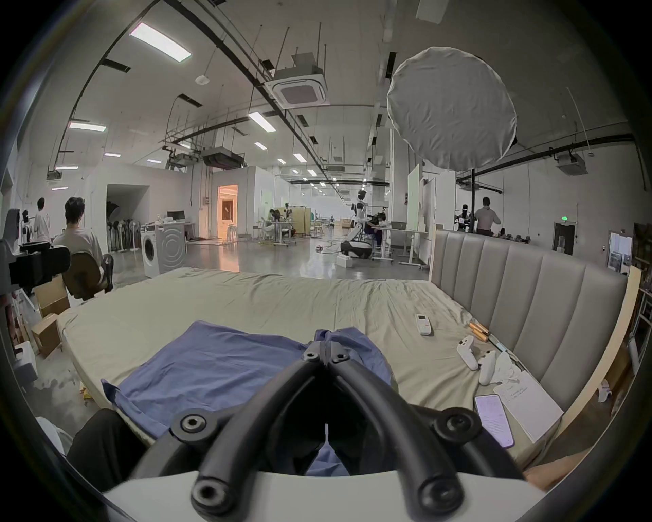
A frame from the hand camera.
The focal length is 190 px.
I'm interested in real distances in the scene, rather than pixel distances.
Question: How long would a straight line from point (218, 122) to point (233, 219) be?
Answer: ~412.9 cm

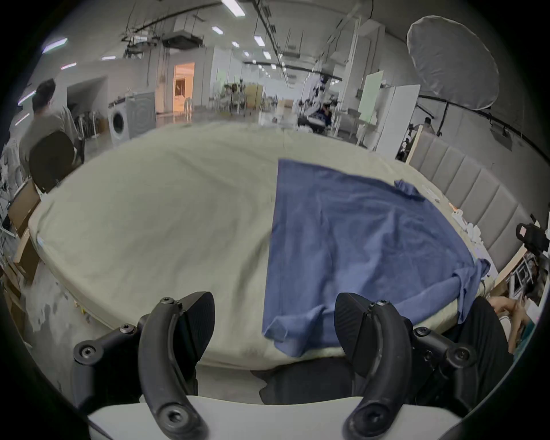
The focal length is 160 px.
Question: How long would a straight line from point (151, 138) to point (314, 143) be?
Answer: ~82.0 cm

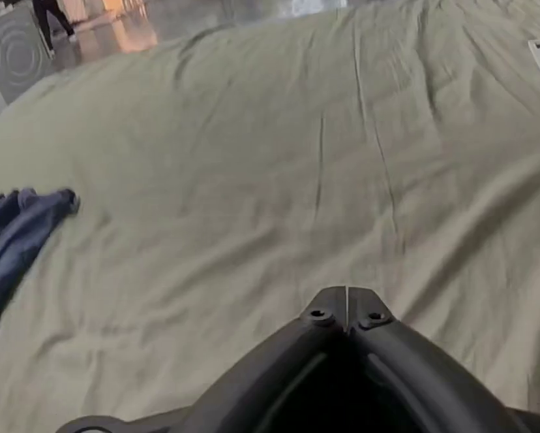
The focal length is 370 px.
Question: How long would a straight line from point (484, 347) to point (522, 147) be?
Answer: ~25.3 cm

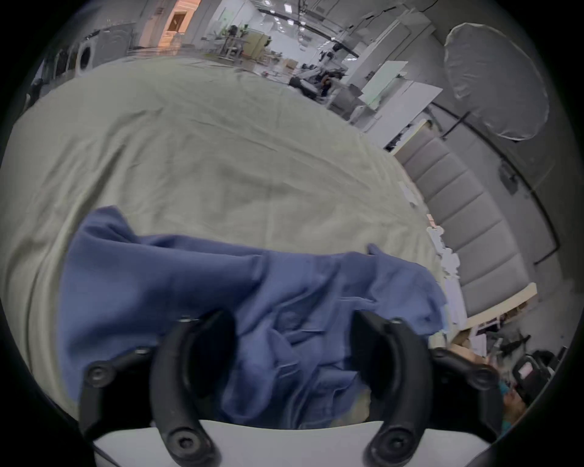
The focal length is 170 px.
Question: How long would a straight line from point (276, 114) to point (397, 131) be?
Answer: ~269.9 cm

